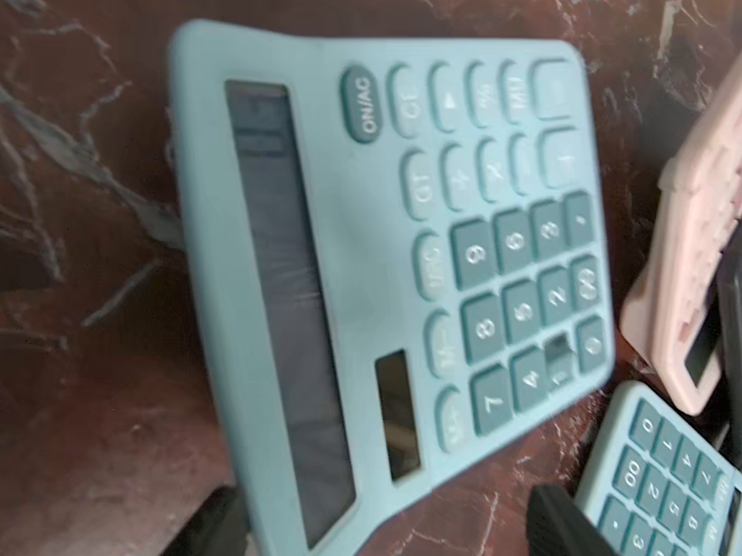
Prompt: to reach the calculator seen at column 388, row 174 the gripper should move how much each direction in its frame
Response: 0.1 centimetres to the right / 4.7 centimetres up / 4.8 centimetres forward

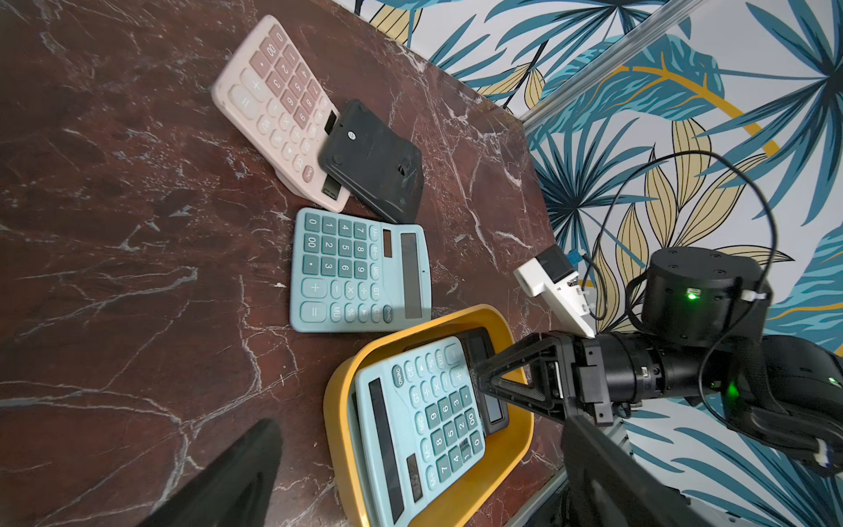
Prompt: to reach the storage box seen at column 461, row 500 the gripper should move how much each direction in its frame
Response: 3.8 centimetres to the right / 22.6 centimetres down / 9.2 centimetres forward

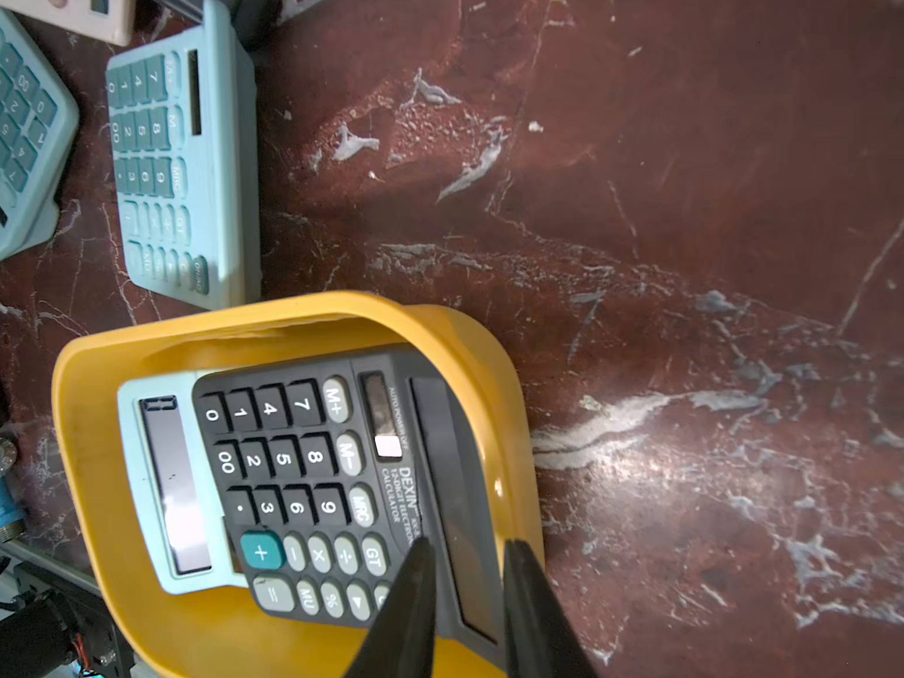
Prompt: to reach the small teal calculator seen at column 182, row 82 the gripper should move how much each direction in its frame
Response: 13.4 centimetres to the left / 10.5 centimetres up / 14.9 centimetres forward

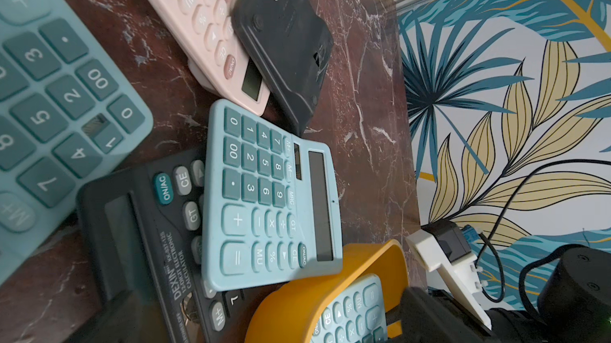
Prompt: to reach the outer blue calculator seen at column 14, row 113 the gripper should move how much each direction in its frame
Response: 10.9 centimetres to the left / 4.7 centimetres up / 4.7 centimetres forward

